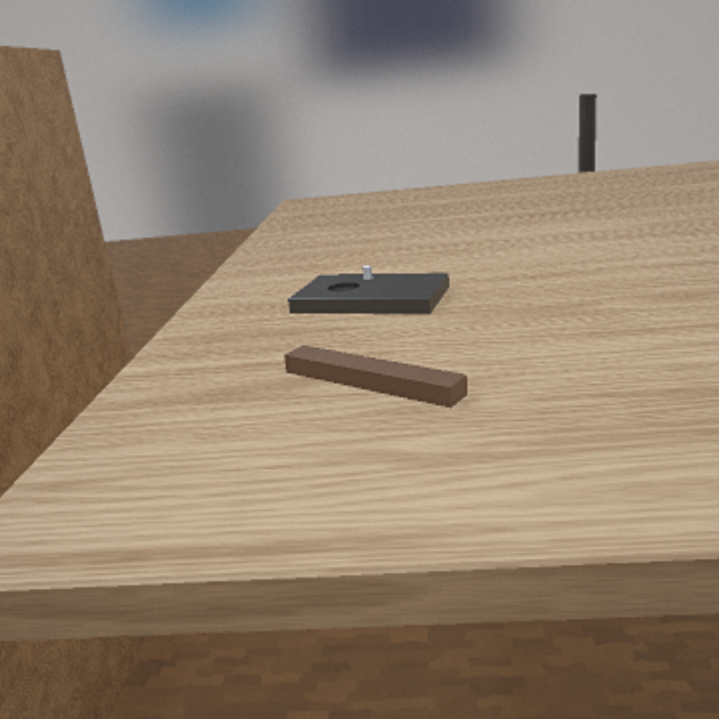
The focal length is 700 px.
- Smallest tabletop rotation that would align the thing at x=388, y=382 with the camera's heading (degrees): 51
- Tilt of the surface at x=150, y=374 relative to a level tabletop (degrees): 0
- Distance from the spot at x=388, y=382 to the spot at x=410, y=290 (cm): 17.4
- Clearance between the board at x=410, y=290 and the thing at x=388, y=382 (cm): 10.4
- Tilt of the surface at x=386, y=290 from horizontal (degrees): 1
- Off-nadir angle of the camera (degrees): 68
